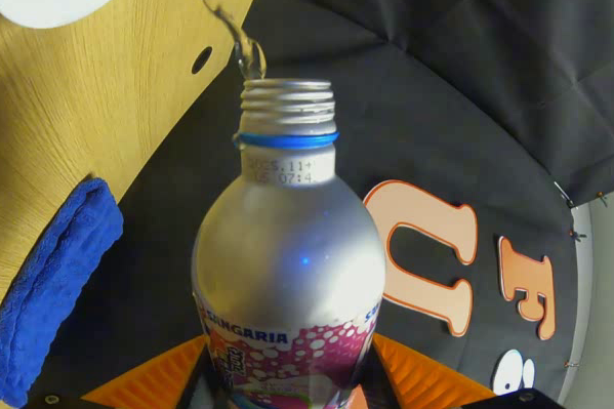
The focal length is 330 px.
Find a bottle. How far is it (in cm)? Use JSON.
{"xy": [287, 266], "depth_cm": 8.2}
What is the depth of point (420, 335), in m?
0.466
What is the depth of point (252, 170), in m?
0.091
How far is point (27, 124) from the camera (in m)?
0.177
